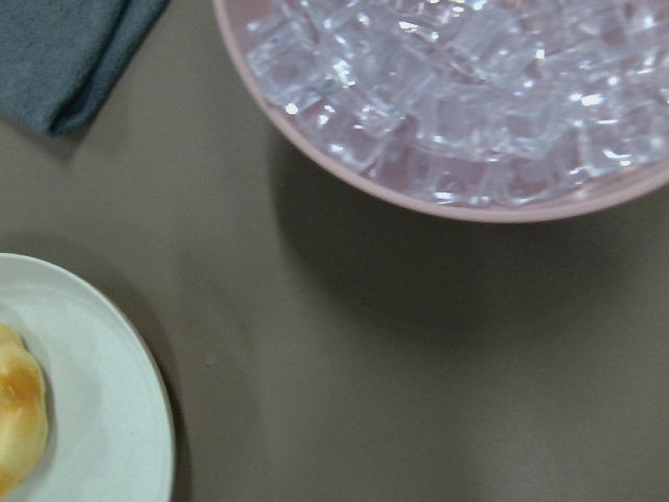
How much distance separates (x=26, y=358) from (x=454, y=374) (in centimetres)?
21.8

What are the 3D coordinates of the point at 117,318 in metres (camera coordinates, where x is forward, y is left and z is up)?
(0.242, 0.109, -0.035)

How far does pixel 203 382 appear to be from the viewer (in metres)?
0.252

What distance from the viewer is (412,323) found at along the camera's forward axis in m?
0.241

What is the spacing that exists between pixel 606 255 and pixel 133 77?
26.5 cm

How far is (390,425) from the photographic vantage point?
23.9 centimetres

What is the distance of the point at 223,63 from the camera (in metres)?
0.264

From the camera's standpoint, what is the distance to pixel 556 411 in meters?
0.229

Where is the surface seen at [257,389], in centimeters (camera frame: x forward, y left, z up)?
(24.8, 4.0, -7.2)

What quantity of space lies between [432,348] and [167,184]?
6.46 inches

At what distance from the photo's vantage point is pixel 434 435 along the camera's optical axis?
236mm

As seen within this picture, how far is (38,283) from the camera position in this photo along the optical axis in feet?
0.848

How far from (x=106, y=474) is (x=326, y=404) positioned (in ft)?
0.395

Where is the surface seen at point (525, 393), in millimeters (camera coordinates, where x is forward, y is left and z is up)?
(232, -91, -69)

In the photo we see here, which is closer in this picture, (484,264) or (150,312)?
(484,264)

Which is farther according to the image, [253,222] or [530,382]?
[253,222]

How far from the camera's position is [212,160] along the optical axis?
0.260 metres

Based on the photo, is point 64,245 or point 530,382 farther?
point 64,245

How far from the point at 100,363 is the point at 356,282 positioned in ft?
0.466

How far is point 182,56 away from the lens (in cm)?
26.7

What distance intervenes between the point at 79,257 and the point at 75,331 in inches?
1.58
